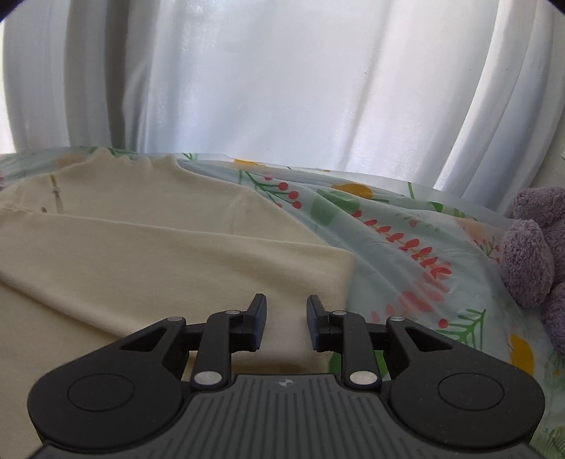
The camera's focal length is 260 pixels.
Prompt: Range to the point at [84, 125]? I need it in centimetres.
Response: 32.2

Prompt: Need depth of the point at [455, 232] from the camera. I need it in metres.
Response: 0.284

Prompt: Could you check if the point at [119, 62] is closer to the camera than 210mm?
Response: No

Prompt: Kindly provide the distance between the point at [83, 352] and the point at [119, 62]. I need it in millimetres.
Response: 398

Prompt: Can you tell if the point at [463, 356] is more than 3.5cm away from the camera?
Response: Yes

